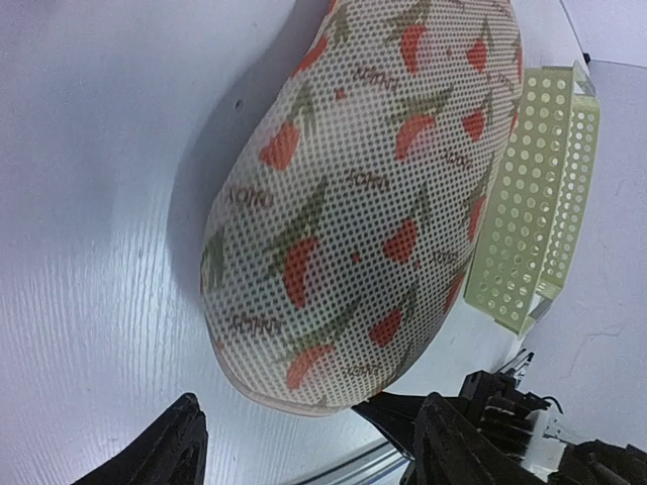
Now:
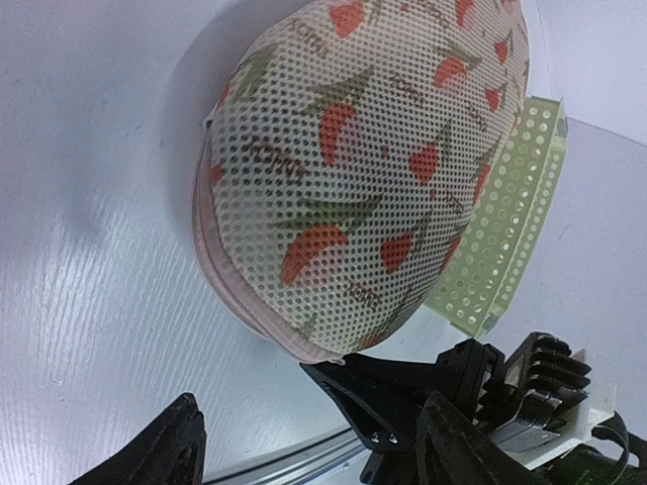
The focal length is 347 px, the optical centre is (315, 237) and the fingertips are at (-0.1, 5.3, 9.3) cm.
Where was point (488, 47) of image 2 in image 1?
[459, 65]
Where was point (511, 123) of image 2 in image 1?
[506, 129]
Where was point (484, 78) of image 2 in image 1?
[460, 107]
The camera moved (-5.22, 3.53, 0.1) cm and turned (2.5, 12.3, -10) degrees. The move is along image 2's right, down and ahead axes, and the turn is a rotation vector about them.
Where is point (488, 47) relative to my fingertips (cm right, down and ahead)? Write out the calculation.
Match in image 1: (459, 65)
Lens distortion: too large to triangulate
Estimated depth ≈ 17.1 cm
Right of the camera ≈ 10.6 cm
Down from the camera ≈ -11.6 cm
From the fingertips = (right, down, depth) - fingertips = (10.6, -11.6, 17.1) - (-0.1, 5.3, 9.3) = (10.7, -16.9, 7.8) cm
Would closing now pinch that exact spot? no
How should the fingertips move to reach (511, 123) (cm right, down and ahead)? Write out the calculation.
Match in image 1: (506, 129)
Lens distortion: too large to triangulate
Estimated depth ≈ 20.4 cm
Right of the camera ≈ 13.5 cm
Down from the camera ≈ -7.8 cm
From the fingertips = (right, down, depth) - fingertips = (13.5, -7.8, 20.4) - (-0.1, 5.3, 9.3) = (13.6, -13.1, 11.1) cm
Would closing now pinch that exact spot? no
